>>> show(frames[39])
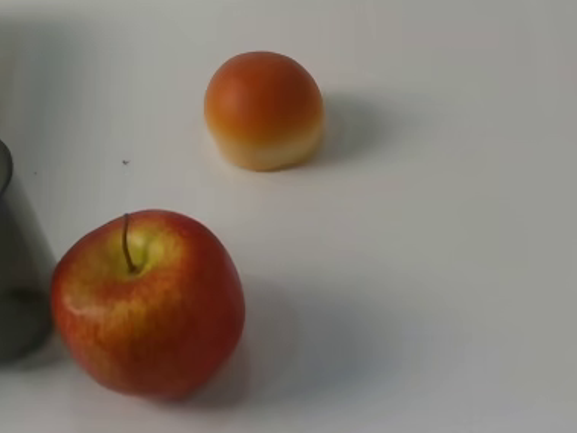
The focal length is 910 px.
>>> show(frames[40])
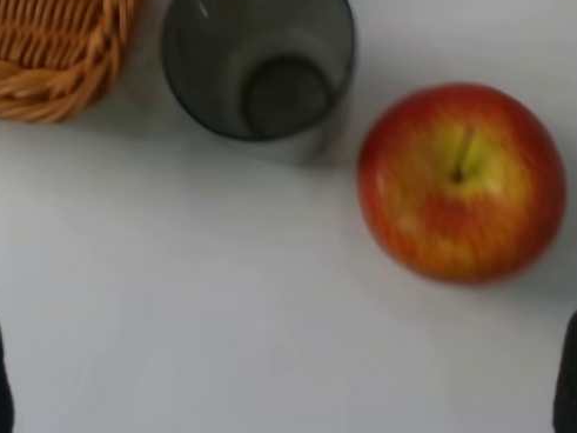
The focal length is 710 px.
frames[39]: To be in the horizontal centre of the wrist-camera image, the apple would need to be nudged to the right.
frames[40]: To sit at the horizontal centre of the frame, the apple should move left.
